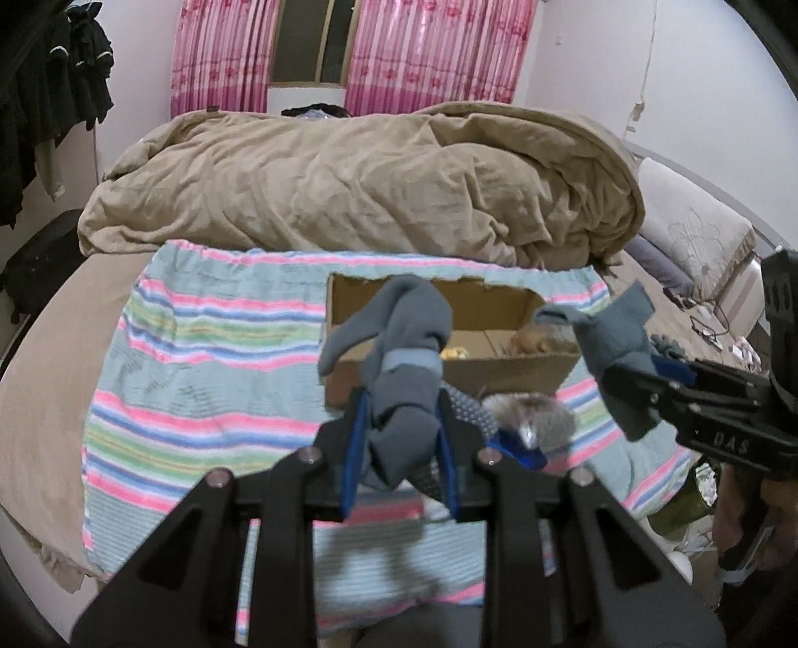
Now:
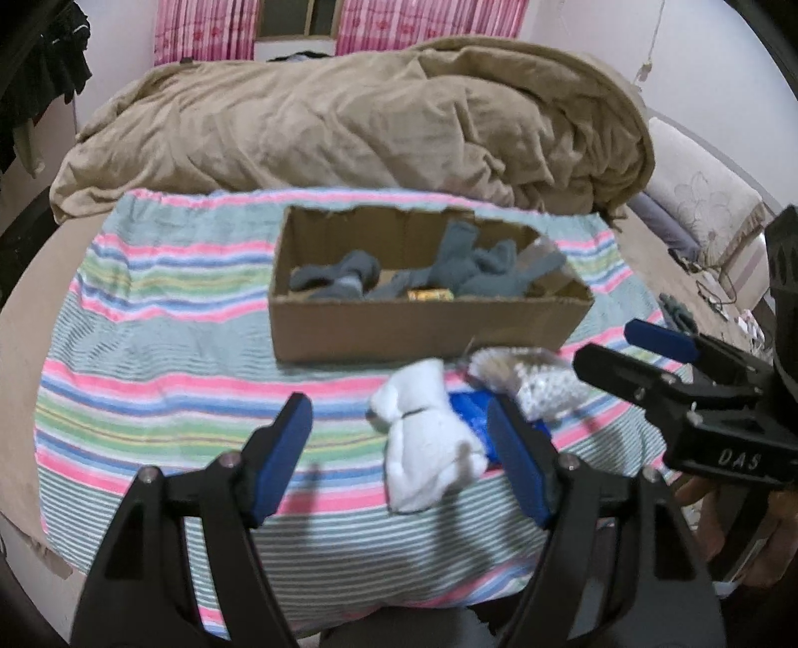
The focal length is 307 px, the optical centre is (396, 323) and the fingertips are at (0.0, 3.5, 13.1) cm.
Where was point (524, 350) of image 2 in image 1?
[524, 394]
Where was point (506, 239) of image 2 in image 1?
[510, 301]
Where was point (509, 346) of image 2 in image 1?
[512, 392]
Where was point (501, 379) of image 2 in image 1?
[506, 418]
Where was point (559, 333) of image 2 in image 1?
[553, 380]
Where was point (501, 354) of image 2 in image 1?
[506, 399]
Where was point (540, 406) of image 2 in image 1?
[537, 438]
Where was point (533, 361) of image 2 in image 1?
[531, 403]
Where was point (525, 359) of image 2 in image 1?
[525, 402]
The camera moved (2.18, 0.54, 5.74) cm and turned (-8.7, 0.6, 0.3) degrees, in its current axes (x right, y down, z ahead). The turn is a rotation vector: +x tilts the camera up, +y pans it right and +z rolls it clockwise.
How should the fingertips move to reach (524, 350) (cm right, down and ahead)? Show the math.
Same point in image 1: (524, 394)
Lens distortion: small
Without the rotation = (524, 394) rotated by (8.7, -0.6, -0.3) degrees = (518, 345)
Parallax in x = 518 - 524 = -6 px, too small to triangulate
Estimated depth ~ 22.3 cm
Right of the camera ~ 9.9 cm
Down from the camera ~ 2.1 cm
Offset = (right, down, depth) - fingertips = (9.9, 2.1, 22.3) - (0.0, 3.5, 13.1) = (9.9, -1.4, 9.2) cm
Between the fingers? no
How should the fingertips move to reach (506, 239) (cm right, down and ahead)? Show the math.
Same point in image 1: (510, 301)
Lens distortion: too large to triangulate
Estimated depth ~ 30.2 cm
Right of the camera ~ 11.6 cm
Down from the camera ~ -8.9 cm
Offset = (right, down, depth) - fingertips = (11.6, -8.9, 30.2) - (0.0, 3.5, 13.1) = (11.6, -12.4, 17.1) cm
Between the fingers? no
